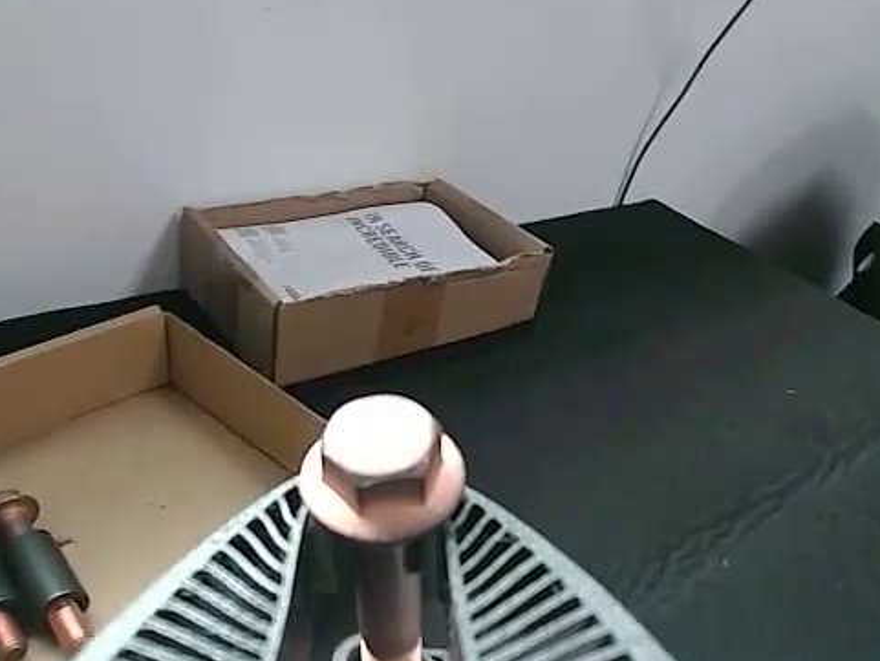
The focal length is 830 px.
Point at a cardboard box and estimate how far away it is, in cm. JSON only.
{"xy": [308, 339], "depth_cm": 42.7}
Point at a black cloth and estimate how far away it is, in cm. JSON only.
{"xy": [783, 478], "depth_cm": 49.0}
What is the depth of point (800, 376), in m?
0.611
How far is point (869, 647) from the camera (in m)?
0.387
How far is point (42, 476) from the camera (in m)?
0.335
